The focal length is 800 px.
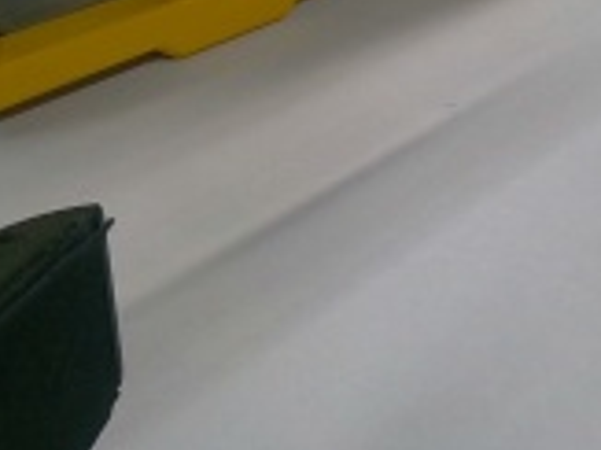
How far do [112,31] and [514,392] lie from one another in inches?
6.92

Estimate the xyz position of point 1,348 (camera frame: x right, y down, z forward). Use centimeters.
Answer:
(-2.5, 1.1, 7.4)

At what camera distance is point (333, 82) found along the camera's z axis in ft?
0.955

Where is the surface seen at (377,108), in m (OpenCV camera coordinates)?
(0.028, -0.041, 0.281)

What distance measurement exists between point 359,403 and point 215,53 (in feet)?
0.515

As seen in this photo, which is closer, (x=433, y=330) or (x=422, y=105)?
(x=433, y=330)

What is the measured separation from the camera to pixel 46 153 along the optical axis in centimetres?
26.7

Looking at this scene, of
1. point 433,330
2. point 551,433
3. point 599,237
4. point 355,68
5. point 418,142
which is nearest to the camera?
point 551,433

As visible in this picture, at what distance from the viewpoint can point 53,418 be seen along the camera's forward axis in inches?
3.26

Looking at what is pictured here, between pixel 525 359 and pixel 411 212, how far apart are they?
2.39 inches

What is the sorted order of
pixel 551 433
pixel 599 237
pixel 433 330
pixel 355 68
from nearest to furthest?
pixel 551 433 < pixel 433 330 < pixel 599 237 < pixel 355 68

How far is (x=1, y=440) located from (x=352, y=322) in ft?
0.486

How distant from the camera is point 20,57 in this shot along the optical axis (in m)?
0.262

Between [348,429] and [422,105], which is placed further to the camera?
[422,105]

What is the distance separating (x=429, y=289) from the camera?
223 mm

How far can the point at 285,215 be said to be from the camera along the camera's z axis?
0.245m

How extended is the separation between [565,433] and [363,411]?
0.050 metres

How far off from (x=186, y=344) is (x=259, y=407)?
2.7 cm

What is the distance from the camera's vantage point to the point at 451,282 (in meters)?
0.225

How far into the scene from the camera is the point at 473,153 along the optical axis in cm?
26.3

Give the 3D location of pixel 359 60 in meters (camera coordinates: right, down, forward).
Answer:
(0.023, -0.062, 0.301)

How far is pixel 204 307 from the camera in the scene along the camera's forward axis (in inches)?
8.74

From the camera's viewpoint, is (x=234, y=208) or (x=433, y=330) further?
(x=234, y=208)
